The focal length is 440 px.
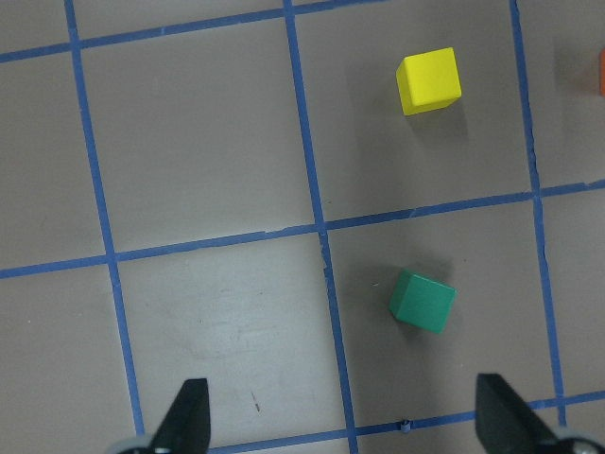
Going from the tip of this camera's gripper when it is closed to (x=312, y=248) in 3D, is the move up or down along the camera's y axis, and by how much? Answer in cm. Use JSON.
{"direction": "up", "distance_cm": 3.6}

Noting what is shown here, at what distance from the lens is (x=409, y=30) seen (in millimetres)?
481

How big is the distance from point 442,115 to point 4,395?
0.595 metres

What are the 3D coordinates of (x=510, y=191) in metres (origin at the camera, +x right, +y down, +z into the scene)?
(0.229, -0.042, 0.488)

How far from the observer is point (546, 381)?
0.498 meters

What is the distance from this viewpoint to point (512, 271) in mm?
492

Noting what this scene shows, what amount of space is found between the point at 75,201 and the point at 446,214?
0.418 m

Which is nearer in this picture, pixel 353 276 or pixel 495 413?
pixel 495 413

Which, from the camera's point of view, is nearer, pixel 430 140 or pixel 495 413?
pixel 495 413

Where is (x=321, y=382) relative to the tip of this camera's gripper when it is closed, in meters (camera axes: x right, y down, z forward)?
(0.007, 0.118, 0.342)

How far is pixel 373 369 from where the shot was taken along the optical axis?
0.500 metres

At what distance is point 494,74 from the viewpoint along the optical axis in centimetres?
48.1

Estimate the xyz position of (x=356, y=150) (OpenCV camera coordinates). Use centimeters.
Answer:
(5.8, -8.7, 48.8)

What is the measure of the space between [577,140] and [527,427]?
0.470 metres

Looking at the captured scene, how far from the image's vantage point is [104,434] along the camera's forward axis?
20.00 inches

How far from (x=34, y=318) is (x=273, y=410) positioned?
29.4 centimetres

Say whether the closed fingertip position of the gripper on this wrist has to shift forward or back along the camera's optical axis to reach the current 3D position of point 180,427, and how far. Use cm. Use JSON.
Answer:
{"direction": "back", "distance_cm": 4.5}

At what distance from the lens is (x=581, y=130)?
1.586 feet

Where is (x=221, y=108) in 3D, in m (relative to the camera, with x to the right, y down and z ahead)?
(-0.093, -0.134, 0.487)

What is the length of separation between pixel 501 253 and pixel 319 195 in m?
0.214

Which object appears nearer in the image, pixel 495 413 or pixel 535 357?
pixel 495 413

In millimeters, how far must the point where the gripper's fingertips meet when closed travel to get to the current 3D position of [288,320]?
343

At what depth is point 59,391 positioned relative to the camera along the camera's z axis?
0.506 metres

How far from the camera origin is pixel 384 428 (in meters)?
0.504

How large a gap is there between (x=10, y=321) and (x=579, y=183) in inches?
26.04
